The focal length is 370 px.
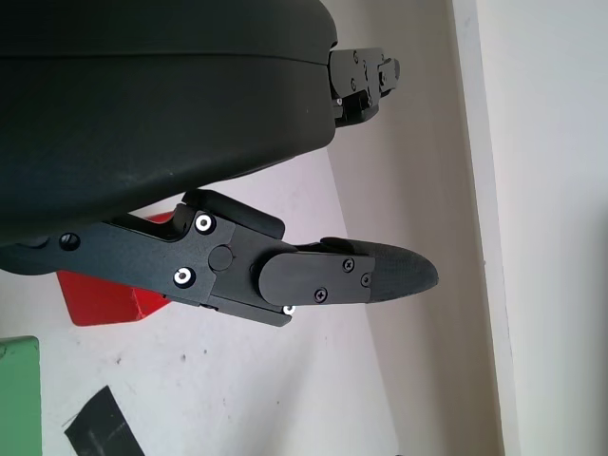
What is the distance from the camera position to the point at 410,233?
26.38 inches

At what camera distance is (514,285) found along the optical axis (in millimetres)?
661

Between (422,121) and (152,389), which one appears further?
(422,121)

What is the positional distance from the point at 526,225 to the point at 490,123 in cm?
18.6

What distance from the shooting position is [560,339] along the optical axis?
0.68 meters

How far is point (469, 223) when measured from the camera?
64.6 centimetres

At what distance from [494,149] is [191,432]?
581 mm

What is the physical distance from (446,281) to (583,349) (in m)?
0.28

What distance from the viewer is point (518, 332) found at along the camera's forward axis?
688 millimetres

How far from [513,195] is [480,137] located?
0.12 meters

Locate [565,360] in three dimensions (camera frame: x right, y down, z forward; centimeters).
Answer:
(49.2, 25.4, 69.1)

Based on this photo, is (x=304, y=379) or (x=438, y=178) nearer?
(x=304, y=379)

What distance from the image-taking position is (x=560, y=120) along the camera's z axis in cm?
57.4

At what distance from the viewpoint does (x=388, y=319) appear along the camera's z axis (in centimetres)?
72.8

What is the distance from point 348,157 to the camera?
64.4 centimetres

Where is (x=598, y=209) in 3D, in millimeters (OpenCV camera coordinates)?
(480, -25, 602)

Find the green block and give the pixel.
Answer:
(17, 393)

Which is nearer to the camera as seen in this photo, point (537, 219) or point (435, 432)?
point (537, 219)

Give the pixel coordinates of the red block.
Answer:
(104, 294)
